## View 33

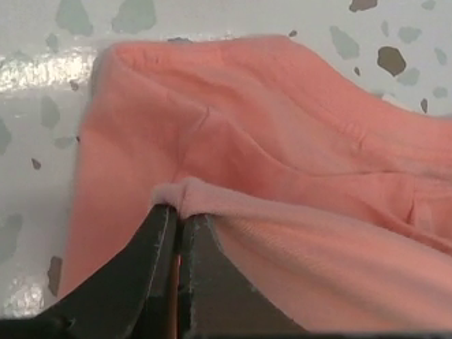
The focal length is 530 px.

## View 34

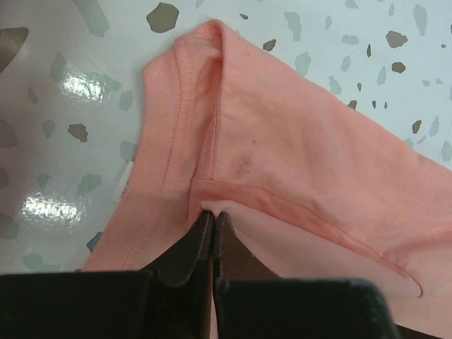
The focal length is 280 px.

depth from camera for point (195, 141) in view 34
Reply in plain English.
Point (195, 141) in view 34 lies at roughly 17.1 cm from the camera.
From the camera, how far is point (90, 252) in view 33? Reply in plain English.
The distance between the camera and point (90, 252) in view 33 comes out to 23.8 cm.
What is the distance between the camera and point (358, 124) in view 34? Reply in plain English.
The picture puts point (358, 124) in view 34 at a depth of 20.2 cm.
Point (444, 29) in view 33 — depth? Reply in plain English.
Point (444, 29) in view 33 lies at roughly 31.6 cm from the camera.
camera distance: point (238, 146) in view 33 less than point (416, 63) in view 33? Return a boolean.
True
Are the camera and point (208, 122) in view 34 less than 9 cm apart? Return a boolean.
False
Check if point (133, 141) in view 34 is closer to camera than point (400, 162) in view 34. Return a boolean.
True
